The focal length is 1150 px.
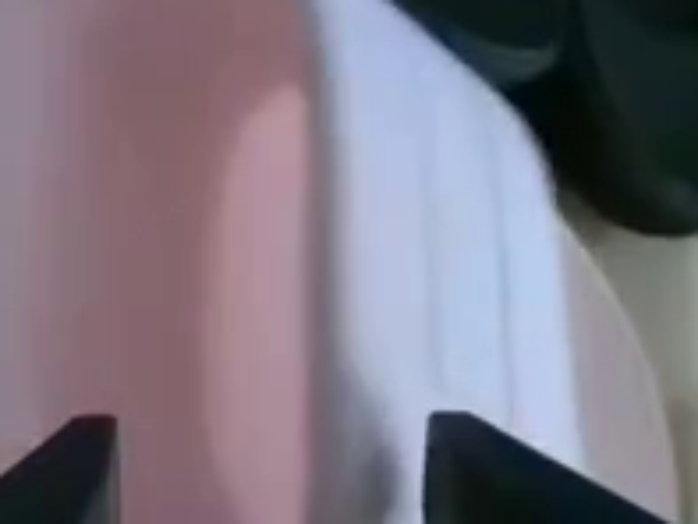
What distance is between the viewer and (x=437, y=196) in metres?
0.131

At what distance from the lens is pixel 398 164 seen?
0.123 m

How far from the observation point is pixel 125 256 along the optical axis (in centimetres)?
13.2

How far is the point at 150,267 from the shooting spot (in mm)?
131

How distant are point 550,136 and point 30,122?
0.424 ft

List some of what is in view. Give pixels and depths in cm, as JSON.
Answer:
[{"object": "strap", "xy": [444, 256], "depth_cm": 13.0}]

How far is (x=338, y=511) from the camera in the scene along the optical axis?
0.105 meters

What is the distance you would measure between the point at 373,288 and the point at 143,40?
0.041m

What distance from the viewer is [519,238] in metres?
0.153

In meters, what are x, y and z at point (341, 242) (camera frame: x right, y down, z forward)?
(-0.001, -0.002, 0.110)

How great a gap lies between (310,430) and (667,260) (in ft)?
0.633

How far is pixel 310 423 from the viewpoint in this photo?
0.349 ft

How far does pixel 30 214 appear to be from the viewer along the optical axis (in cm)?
13.2

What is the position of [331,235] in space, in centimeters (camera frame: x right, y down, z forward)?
(-0.2, -0.2, 11.0)

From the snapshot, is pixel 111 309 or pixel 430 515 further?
pixel 111 309

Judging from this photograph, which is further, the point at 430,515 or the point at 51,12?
the point at 51,12

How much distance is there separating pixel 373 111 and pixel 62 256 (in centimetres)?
4.1
